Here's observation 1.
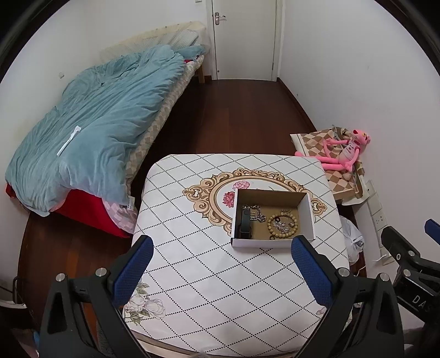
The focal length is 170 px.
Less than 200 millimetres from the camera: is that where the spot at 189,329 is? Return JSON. {"value": false}
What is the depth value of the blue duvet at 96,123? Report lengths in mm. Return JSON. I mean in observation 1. {"value_mm": 448}
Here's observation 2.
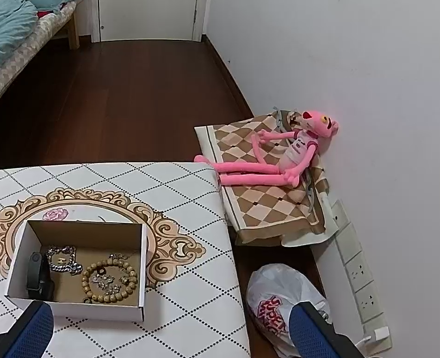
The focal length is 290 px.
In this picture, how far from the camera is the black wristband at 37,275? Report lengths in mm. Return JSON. {"value_mm": 303}
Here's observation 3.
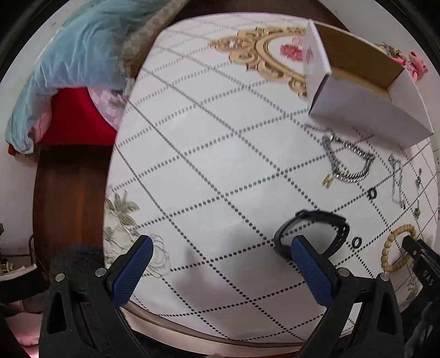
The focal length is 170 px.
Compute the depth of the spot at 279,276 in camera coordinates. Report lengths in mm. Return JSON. {"value_mm": 146}
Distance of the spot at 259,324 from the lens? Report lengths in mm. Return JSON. {"value_mm": 139}
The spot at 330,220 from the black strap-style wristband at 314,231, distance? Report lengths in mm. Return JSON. {"value_mm": 21}
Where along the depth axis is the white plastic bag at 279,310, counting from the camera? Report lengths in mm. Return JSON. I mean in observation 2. {"value_mm": 653}
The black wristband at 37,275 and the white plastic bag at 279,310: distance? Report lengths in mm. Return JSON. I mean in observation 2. {"value_mm": 565}
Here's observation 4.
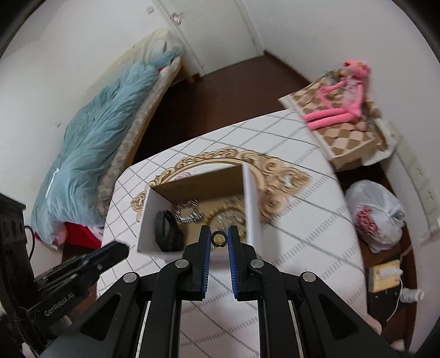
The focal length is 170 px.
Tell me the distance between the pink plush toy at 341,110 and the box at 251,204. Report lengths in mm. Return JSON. {"value_mm": 670}
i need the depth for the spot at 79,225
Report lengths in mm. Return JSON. {"value_mm": 494}
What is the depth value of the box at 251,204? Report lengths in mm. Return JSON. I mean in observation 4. {"value_mm": 205}
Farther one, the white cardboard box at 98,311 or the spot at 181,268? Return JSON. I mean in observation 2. {"value": "spot at 181,268"}
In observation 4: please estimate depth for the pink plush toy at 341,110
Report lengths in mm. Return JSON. {"value_mm": 523}
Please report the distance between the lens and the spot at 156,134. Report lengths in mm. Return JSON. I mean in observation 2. {"value_mm": 1330}
